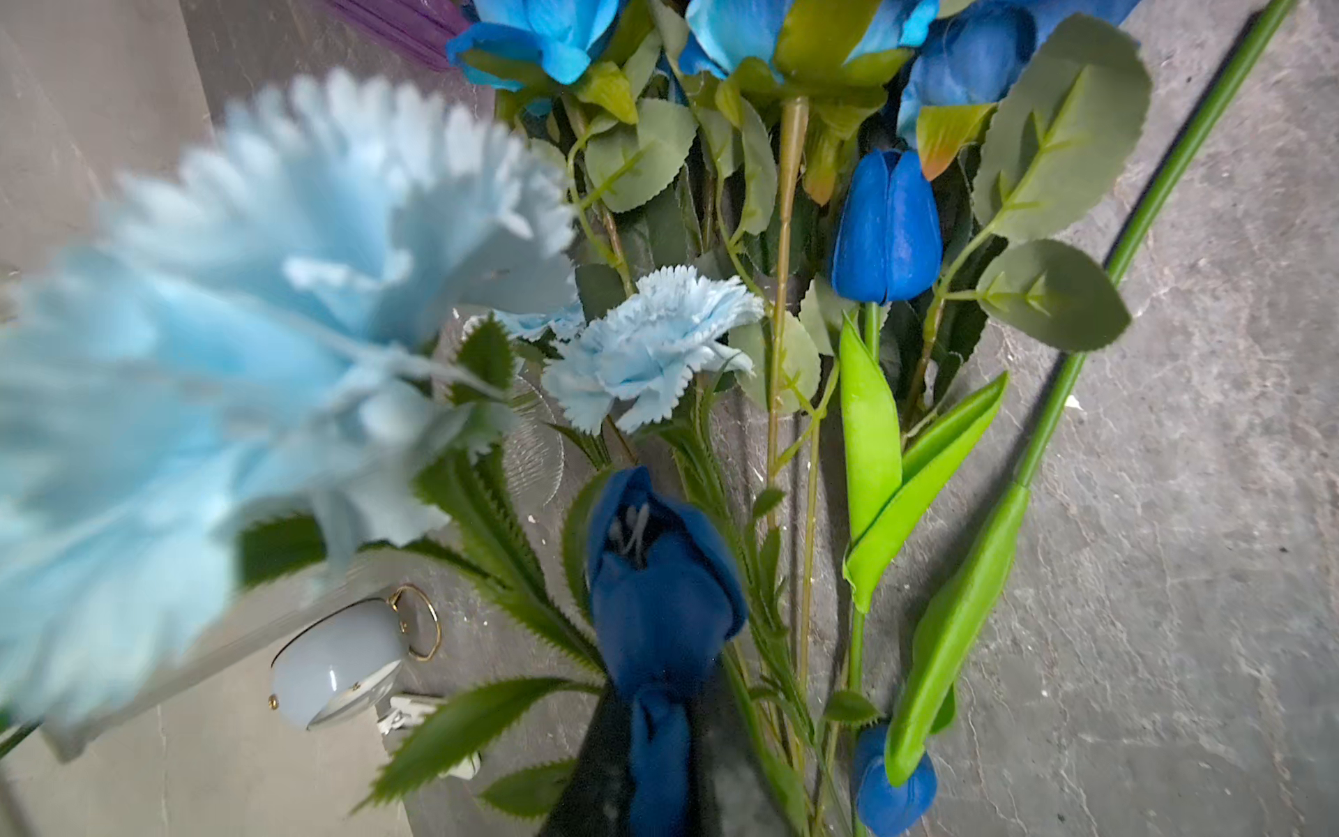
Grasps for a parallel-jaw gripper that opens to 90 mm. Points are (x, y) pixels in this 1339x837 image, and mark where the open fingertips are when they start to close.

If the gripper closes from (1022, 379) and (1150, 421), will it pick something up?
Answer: No

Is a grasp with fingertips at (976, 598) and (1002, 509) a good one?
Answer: No

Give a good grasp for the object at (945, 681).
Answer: [[938, 529], [1043, 582]]

